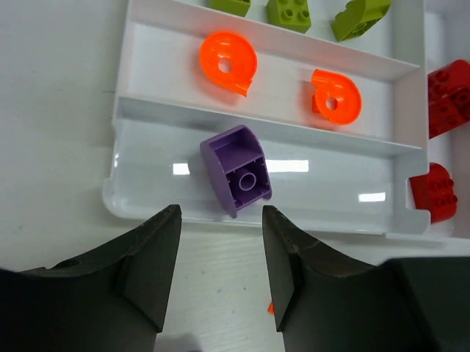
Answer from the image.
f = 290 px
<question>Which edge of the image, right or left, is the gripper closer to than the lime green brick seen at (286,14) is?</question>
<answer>left</answer>
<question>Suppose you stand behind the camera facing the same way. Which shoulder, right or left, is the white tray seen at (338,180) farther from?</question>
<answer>left</answer>
